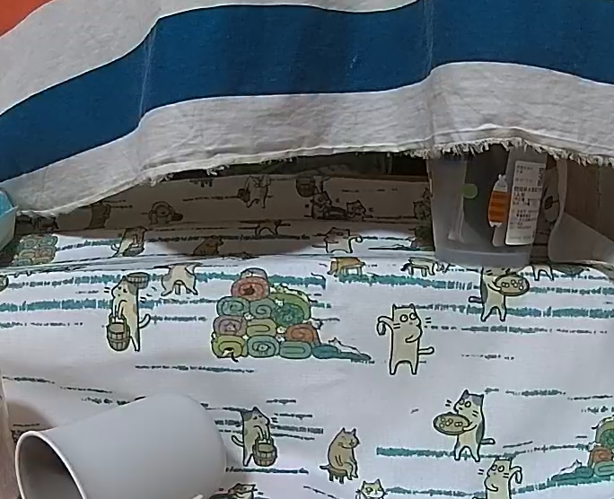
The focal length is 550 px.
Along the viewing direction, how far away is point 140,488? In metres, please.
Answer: 0.266 m
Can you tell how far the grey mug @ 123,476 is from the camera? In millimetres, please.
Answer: 261 mm
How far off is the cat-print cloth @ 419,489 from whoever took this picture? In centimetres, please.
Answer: 37.3 cm
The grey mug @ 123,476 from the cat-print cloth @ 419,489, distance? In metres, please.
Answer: 0.222 m
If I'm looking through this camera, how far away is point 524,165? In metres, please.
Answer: 0.361 m
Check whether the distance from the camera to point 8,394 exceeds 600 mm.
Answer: No
